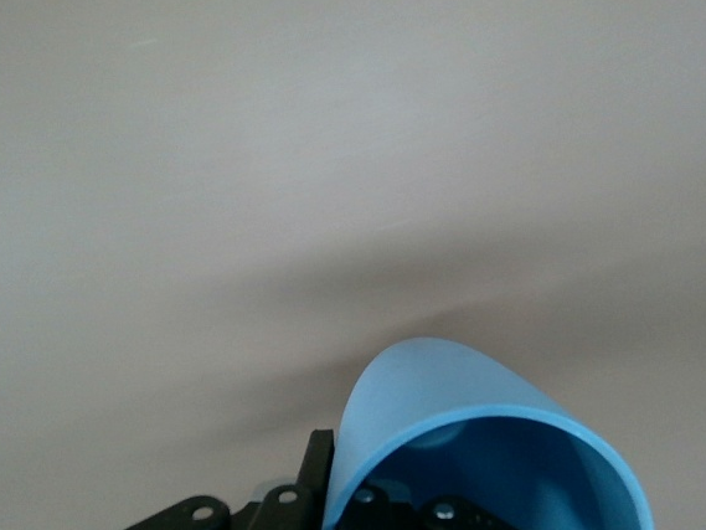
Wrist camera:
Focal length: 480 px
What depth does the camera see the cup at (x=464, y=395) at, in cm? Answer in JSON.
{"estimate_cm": 12.5}

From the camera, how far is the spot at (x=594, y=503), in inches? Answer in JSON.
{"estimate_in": 5.5}

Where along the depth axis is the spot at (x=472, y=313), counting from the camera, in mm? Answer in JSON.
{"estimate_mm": 285}

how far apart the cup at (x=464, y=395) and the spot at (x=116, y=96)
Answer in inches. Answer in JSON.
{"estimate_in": 9.9}

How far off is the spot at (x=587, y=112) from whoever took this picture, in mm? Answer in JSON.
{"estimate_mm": 263}

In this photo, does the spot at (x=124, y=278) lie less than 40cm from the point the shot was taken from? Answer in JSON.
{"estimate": true}

